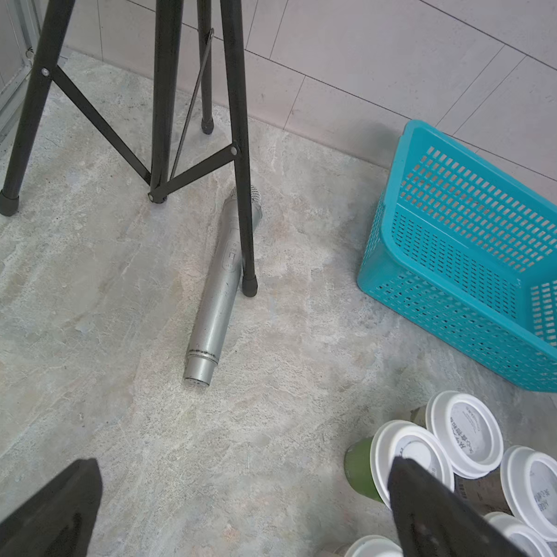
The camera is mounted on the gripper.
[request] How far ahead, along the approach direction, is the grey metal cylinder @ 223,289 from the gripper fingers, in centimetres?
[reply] around 22.6 centimetres
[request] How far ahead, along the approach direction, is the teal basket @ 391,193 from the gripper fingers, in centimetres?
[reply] around 29.2 centimetres
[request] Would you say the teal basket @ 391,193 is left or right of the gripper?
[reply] right
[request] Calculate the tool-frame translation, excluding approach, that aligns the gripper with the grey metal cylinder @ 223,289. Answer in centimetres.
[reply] left: 2.5 centimetres, down: 5.8 centimetres
